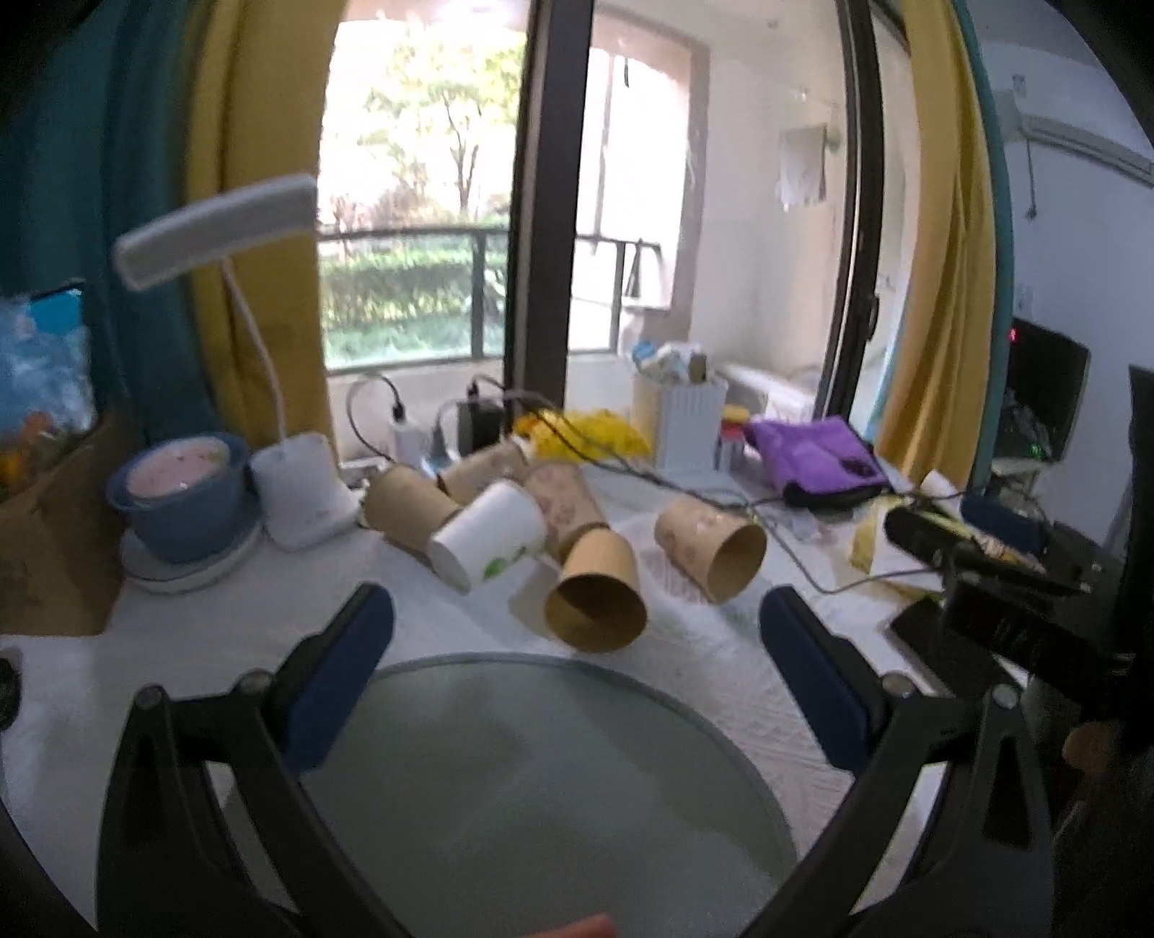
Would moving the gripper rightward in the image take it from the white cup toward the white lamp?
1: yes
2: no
2
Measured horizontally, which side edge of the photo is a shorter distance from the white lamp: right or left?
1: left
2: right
1
